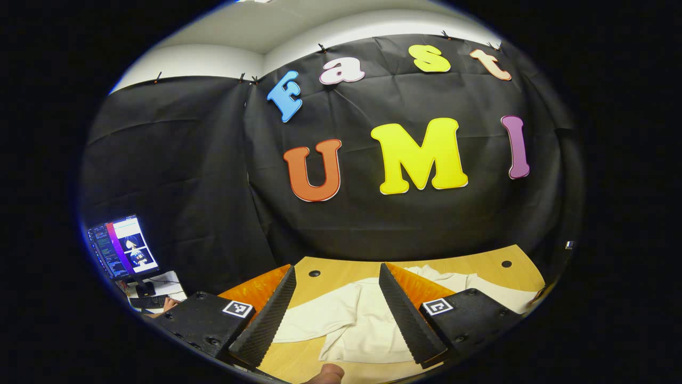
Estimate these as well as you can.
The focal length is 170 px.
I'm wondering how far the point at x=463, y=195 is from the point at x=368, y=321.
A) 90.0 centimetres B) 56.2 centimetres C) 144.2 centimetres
B
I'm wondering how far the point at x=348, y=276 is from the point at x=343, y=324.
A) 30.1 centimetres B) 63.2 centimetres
A
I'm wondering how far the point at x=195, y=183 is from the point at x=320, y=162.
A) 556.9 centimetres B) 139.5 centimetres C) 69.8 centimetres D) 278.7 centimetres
C
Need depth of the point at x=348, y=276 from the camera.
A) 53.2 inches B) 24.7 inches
B
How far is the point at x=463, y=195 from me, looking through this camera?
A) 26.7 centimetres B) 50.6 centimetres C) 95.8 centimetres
B
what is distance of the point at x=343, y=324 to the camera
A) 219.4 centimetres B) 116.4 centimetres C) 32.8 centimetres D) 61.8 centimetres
C
